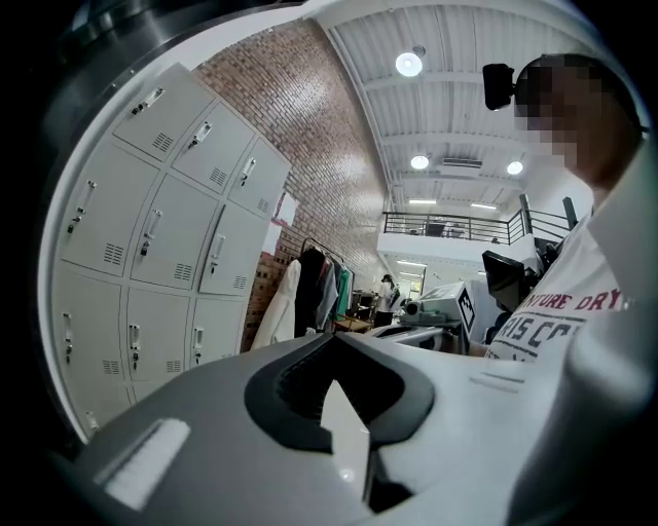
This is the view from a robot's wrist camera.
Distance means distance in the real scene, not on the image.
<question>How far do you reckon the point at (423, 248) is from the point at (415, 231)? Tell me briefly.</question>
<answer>That's roughly 0.72 m.</answer>
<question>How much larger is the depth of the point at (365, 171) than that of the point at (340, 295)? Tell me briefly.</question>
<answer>Looks like 1.51 m.</answer>
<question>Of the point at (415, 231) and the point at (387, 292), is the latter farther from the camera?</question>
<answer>No.</answer>
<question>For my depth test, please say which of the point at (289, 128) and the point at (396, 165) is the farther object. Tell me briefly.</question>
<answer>The point at (396, 165) is further.</answer>
